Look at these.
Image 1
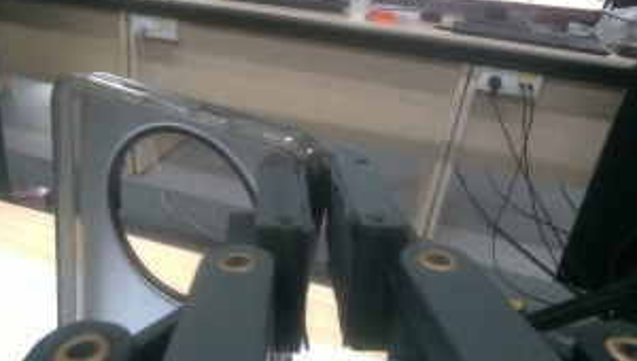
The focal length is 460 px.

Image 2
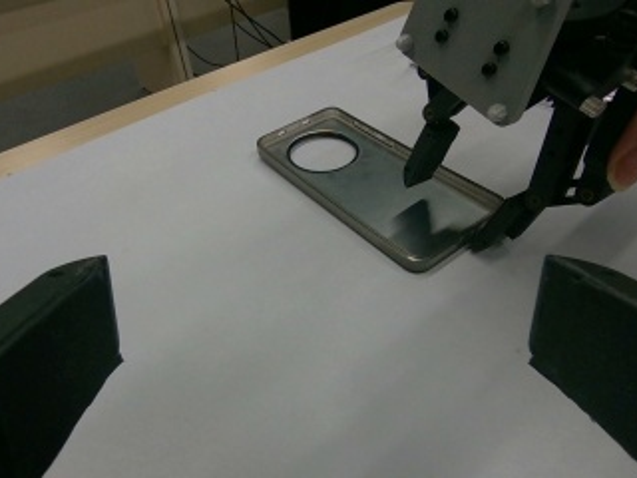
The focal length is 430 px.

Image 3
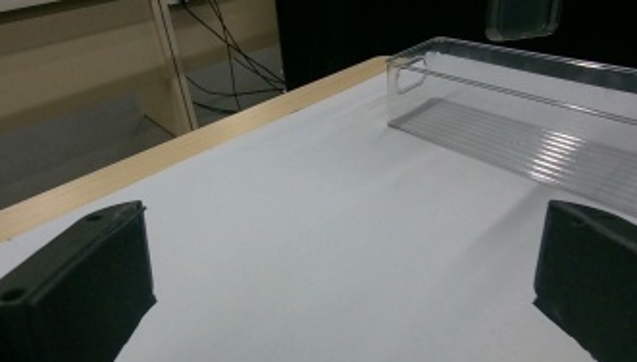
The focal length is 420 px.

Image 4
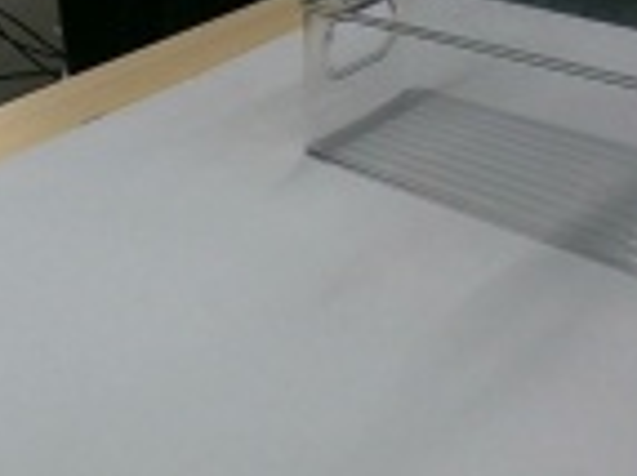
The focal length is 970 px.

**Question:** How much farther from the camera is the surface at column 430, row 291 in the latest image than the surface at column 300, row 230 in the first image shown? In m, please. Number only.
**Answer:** 0.30

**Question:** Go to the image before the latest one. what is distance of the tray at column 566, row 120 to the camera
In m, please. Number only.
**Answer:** 0.34

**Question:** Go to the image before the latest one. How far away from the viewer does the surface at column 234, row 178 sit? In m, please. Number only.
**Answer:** 0.41

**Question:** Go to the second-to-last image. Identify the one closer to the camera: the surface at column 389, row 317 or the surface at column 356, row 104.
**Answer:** surface at column 389, row 317

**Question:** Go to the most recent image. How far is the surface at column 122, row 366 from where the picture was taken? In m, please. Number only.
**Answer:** 0.33

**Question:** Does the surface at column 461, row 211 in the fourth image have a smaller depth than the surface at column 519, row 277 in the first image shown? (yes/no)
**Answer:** Yes

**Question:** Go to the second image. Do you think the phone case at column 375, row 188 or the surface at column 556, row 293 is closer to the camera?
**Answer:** surface at column 556, row 293

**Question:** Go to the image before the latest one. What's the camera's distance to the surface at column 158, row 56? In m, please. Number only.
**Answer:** 1.61

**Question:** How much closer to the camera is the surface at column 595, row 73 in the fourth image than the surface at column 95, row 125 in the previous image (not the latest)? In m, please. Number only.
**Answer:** 1.77

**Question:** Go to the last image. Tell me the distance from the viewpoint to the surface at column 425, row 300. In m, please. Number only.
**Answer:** 0.38

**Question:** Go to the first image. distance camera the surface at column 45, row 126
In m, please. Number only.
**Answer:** 2.22

